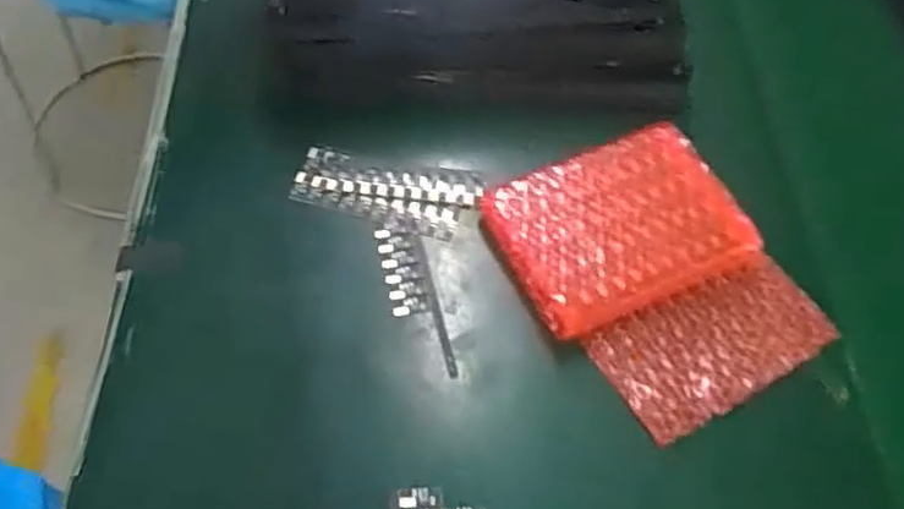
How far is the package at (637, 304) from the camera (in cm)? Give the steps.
Endpoints: (562, 160), (749, 399)
Actual size ≈ 16.0 cm
Size in pixels = √((749 − 562)² + (399 − 160)²) = 303 px
Focal length ≈ 820 px
Depth = focal length × actual size ÷ size in pixels = 820 × 16.0 ÷ 303 = 43.3 cm
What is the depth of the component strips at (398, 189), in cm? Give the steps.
Endpoints: (301, 165), (477, 210)
Actual size ≈ 10.6 cm
Size in pixels = √((477 − 301)² + (210 − 165)²) = 182 px
Depth = focal length × actual size ÷ size in pixels = 820 × 10.6 ÷ 182 = 47.8 cm
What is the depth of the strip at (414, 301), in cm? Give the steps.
Endpoints: (409, 229), (450, 378)
Actual size ≈ 8.3 cm
Size in pixels = √((450 − 409)² + (378 − 229)²) = 155 px
Depth = focal length × actual size ÷ size in pixels = 820 × 8.3 ÷ 155 = 43.9 cm
